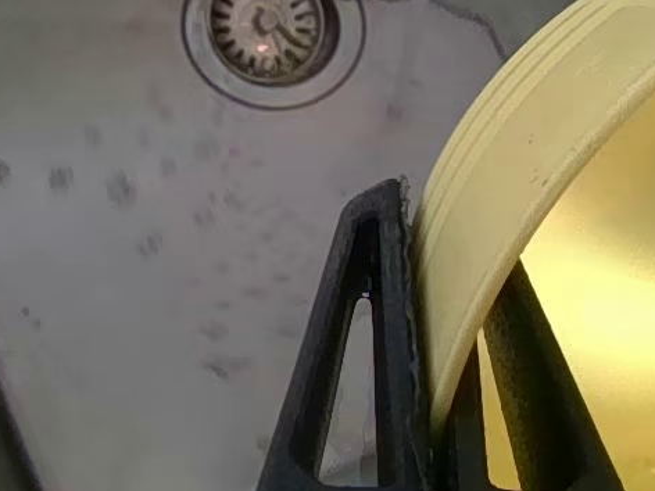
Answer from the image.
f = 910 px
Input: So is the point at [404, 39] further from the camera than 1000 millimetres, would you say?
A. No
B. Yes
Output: A
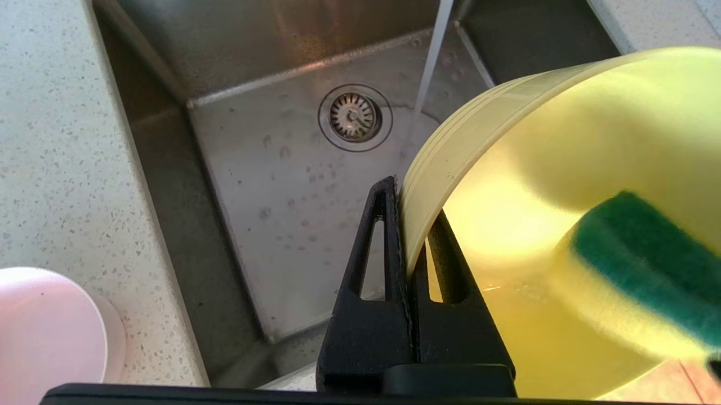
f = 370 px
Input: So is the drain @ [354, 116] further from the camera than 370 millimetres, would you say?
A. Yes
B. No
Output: A
